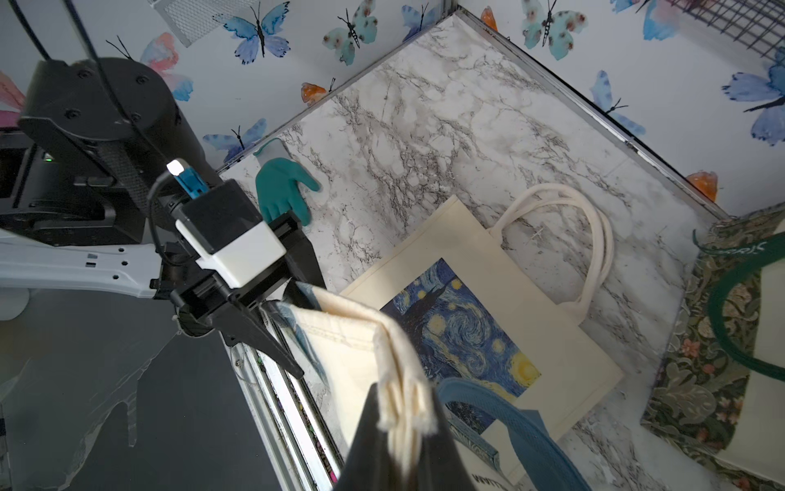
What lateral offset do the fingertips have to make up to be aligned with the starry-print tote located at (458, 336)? 10.4 cm right.
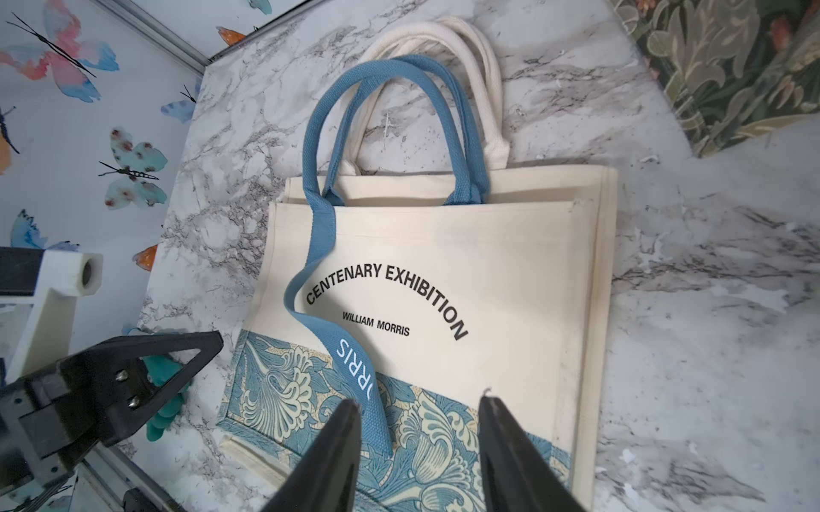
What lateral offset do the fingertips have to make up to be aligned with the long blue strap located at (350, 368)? 5.7 cm left.
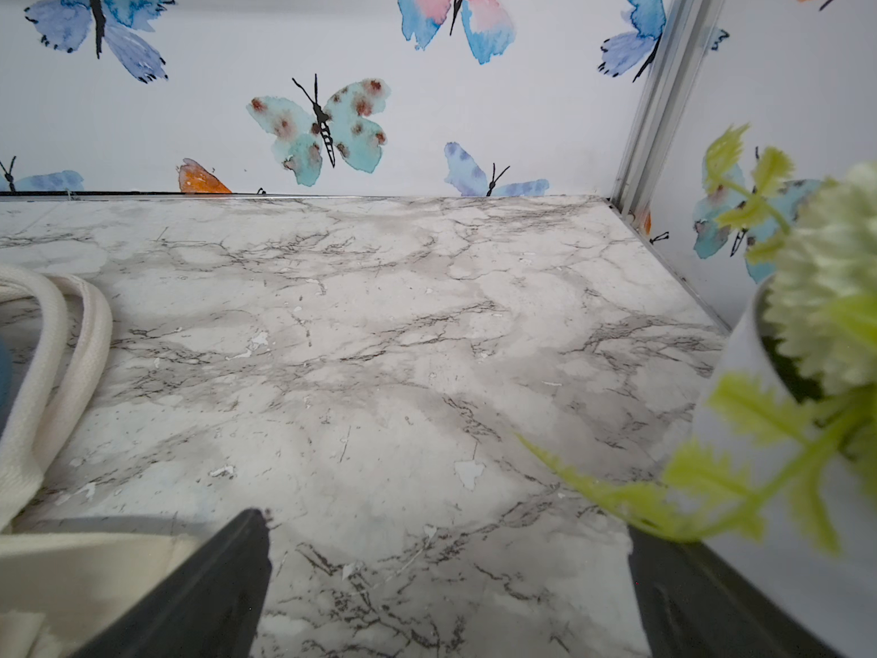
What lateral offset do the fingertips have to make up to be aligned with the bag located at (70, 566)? 14.5 cm left.
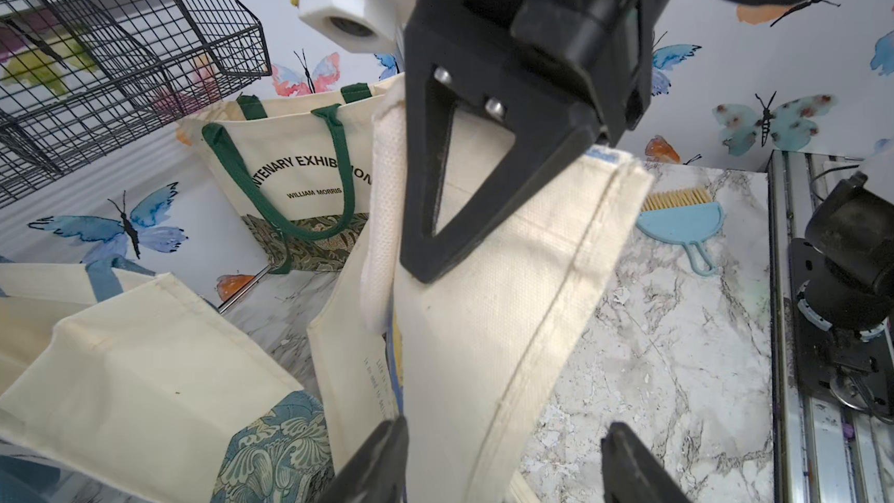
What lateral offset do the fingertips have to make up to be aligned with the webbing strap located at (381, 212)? 4.4 cm left.
